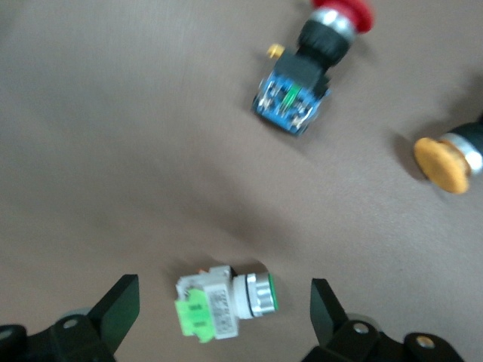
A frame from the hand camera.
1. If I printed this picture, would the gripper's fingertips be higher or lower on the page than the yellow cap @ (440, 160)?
lower
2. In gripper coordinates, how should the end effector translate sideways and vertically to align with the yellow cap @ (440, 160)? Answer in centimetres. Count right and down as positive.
[12.1, -7.6]
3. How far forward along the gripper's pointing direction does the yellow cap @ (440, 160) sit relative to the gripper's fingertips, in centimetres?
0.6
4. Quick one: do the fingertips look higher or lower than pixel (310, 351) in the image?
higher
